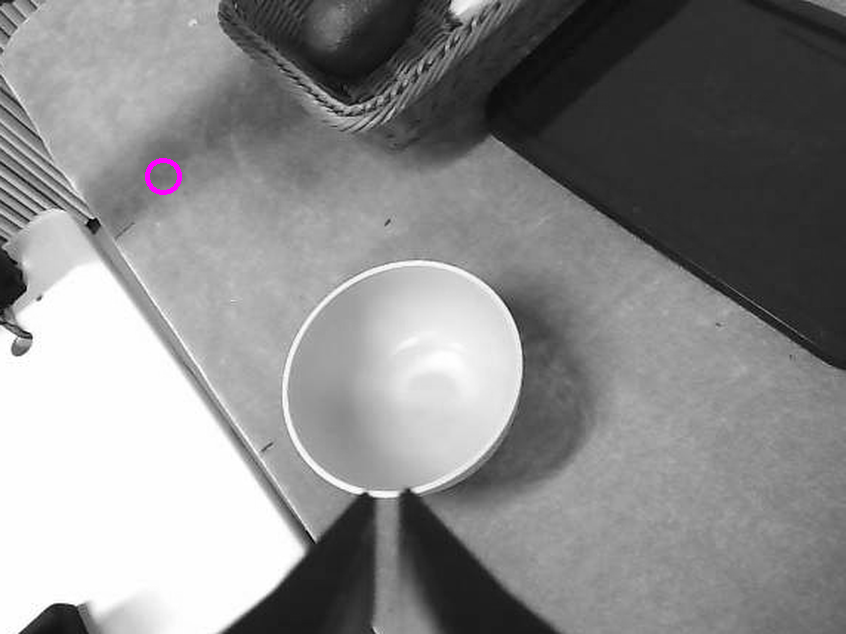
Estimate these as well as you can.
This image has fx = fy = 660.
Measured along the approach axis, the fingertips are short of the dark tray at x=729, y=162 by 26.7 centimeters.
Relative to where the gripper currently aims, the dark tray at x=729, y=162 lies 18.5 centimeters right and 3.8 centimeters up.
